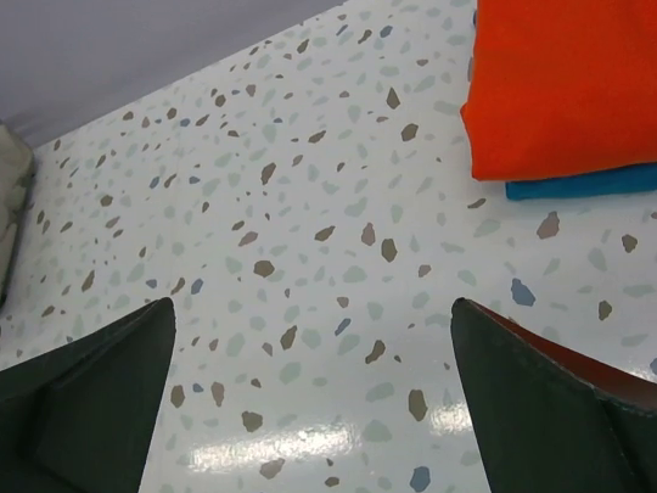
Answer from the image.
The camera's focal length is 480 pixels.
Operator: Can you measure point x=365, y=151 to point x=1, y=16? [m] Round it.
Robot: 0.45 meters
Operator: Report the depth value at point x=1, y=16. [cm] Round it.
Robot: Maybe 53 centimeters.
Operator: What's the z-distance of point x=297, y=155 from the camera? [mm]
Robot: Approximately 461 millimeters.
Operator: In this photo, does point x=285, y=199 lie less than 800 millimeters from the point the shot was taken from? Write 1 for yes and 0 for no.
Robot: 1
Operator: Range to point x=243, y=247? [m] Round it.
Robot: I'd say 0.44 meters.
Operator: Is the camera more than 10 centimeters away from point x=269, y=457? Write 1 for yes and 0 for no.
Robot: 1
